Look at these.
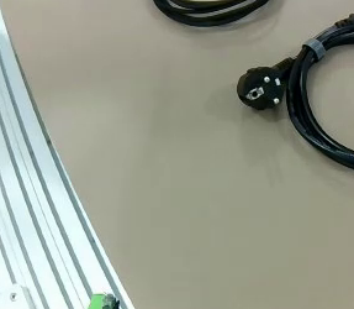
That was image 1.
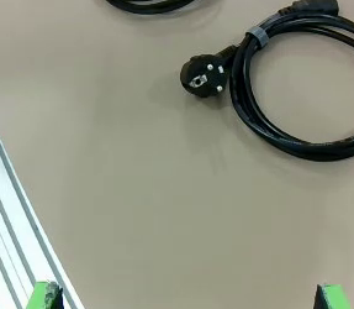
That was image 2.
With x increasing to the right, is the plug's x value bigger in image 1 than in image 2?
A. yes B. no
A

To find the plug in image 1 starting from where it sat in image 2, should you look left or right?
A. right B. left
A

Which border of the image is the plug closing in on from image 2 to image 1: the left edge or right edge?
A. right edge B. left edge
A

